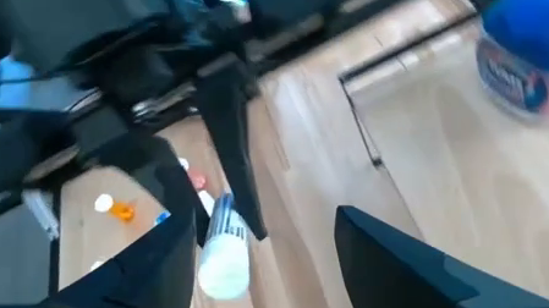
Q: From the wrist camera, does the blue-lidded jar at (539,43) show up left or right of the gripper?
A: right
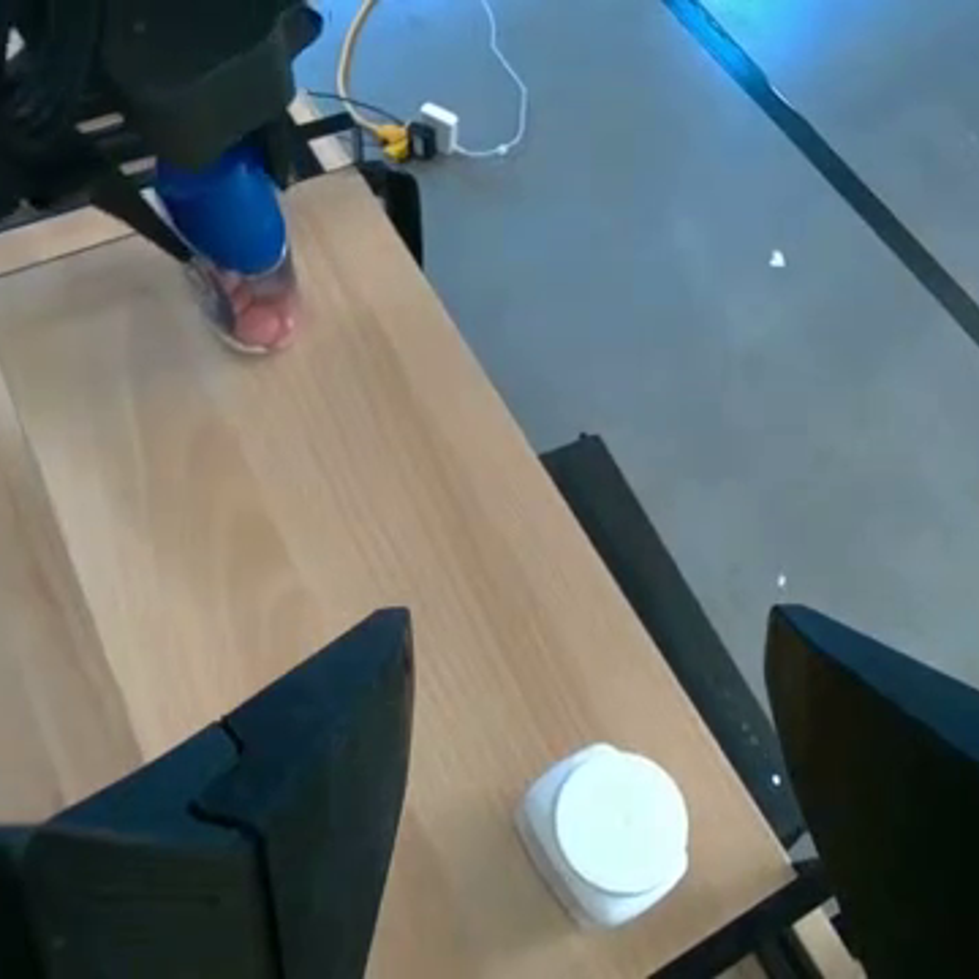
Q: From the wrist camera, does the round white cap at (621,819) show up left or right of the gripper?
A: right
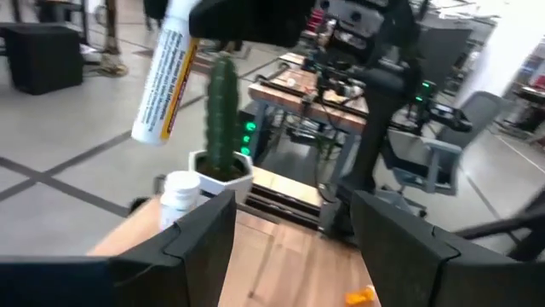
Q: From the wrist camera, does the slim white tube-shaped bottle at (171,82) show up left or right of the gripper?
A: left
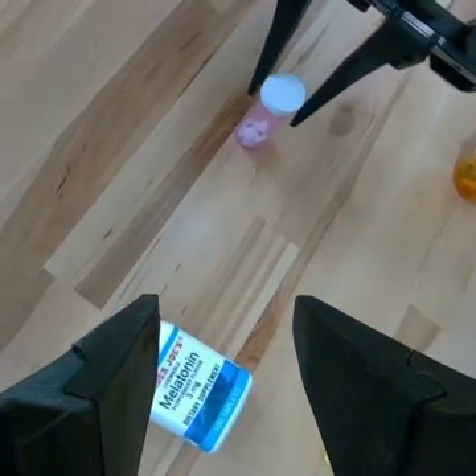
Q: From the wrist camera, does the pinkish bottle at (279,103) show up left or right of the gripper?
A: right
